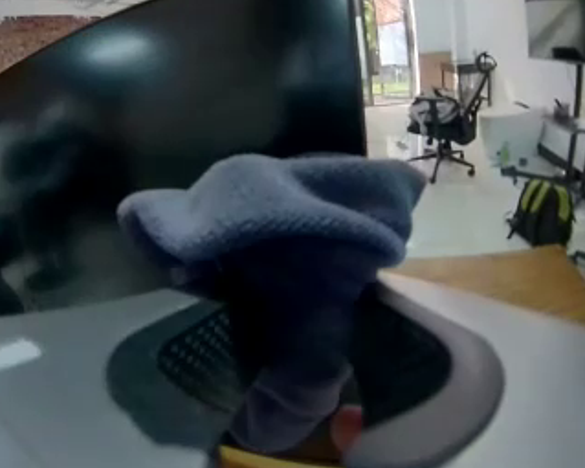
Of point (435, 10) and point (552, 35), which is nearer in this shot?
point (552, 35)

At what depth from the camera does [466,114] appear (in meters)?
1.714

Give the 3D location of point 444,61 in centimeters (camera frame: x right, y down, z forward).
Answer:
(249.3, -261.0, 343.9)

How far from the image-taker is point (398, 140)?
2.903m

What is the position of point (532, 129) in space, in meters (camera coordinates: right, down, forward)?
(2.150, -0.764, 1.841)

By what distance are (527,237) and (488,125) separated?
3.986 feet

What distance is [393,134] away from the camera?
3102 mm

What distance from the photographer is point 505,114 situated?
1879mm

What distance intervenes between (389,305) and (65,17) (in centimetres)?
487.2

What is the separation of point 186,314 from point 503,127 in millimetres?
2759

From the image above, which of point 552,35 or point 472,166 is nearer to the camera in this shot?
point 552,35

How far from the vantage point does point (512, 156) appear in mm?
1996

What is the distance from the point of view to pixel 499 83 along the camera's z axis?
2428 mm

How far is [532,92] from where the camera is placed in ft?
6.076

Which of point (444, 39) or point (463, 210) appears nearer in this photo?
point (463, 210)

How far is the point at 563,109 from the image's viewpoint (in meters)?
1.236

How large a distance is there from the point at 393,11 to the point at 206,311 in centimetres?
541.9
